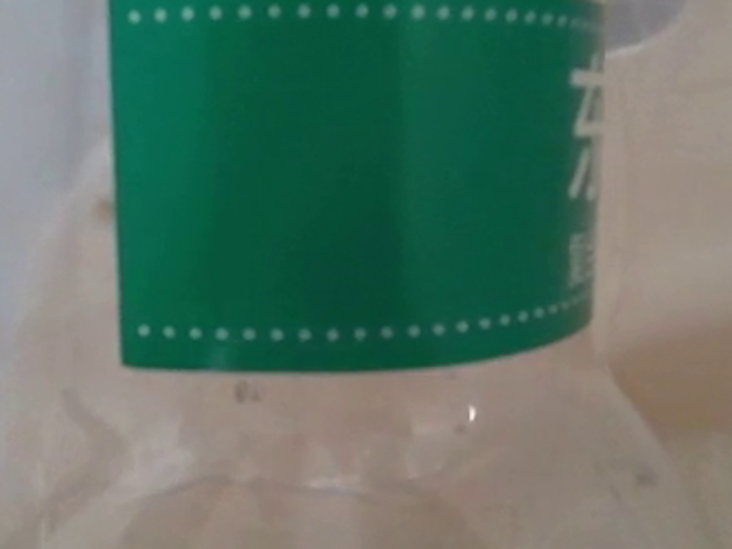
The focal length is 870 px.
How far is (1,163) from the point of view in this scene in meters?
0.364

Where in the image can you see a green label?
(330, 327)

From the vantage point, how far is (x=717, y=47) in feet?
0.646

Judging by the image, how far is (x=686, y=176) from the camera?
23.7cm

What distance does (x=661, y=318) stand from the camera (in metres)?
0.302

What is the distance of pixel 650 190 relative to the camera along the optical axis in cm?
24.4

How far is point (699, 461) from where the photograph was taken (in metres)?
0.375

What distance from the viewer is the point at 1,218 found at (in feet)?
1.256

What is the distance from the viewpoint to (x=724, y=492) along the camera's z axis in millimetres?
375
